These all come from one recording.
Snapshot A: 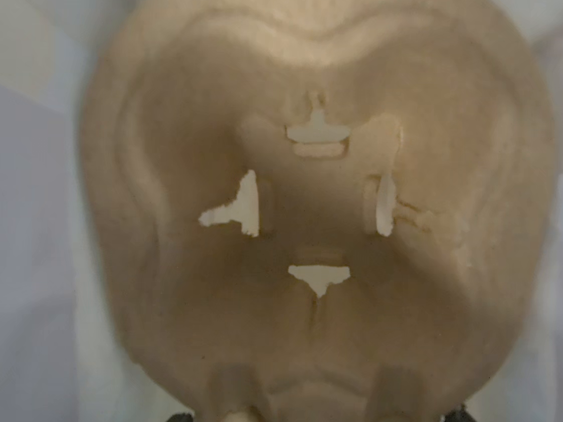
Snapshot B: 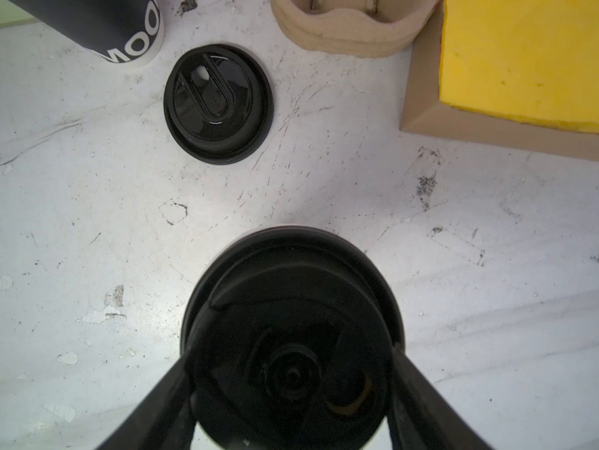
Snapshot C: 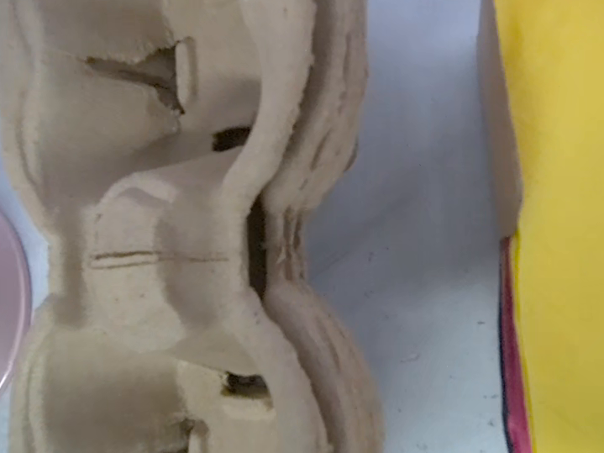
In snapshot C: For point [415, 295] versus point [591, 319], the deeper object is point [415, 295].
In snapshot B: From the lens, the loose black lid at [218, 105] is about 190 mm away.
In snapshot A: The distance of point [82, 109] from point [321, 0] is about 66 mm.
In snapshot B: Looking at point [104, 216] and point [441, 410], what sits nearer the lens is point [441, 410].
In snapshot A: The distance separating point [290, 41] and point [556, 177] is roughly 73 mm.
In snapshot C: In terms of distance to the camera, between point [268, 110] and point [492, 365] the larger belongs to point [492, 365].
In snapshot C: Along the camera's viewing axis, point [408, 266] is 174 mm out.
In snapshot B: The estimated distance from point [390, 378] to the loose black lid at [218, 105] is 194 mm.
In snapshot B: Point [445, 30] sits 159 mm from the camera.
